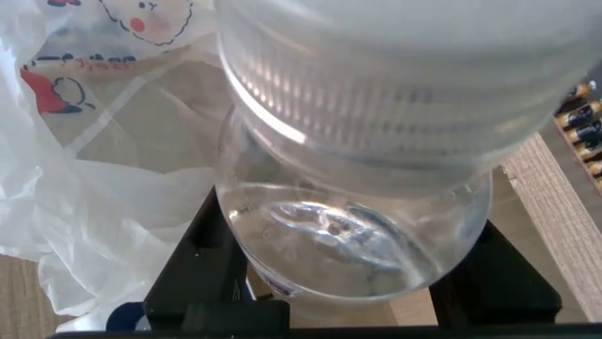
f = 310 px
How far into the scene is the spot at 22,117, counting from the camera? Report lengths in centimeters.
12.8 cm.
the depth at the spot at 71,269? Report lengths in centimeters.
12.7 cm.
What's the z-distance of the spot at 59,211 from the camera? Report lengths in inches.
4.9 in.
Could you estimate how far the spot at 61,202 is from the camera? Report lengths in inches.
5.0 in.
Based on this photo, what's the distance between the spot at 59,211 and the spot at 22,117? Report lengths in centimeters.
4.3 cm.
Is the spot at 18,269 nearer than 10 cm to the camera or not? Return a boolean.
False
